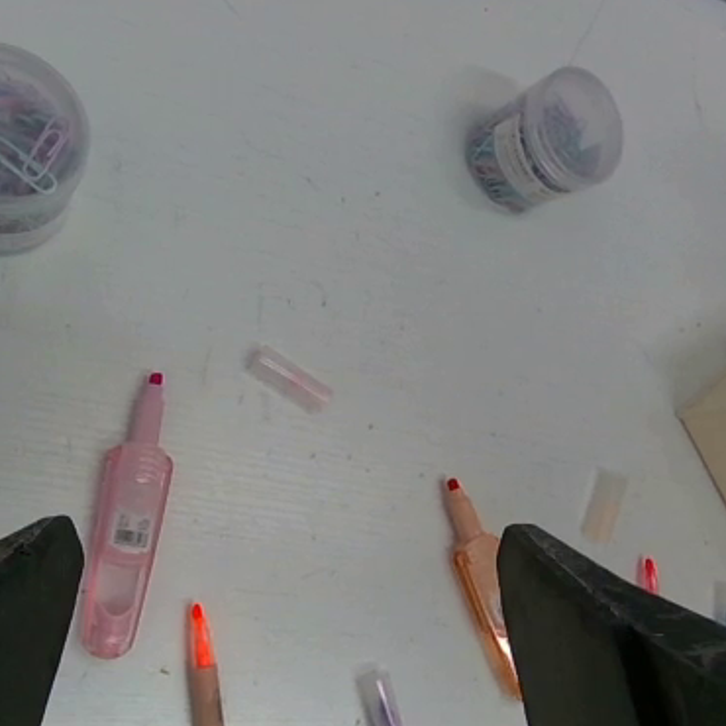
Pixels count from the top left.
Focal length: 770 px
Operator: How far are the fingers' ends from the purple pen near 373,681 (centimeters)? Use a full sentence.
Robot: The distance separating the purple pen near 373,681 from the fingertips is 22.5cm.
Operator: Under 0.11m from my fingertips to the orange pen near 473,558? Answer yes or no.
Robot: No
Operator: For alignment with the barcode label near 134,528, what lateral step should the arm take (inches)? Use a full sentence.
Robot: To be in line with the barcode label near 134,528, the fingertips should slide 2.6in left.
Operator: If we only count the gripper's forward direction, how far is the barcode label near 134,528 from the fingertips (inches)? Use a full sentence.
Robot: Along the gripper's pointing direction, the barcode label near 134,528 lies ahead of the fingertips by 3.5in.
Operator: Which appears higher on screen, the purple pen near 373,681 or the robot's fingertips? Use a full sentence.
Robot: The robot's fingertips are higher in the frame.
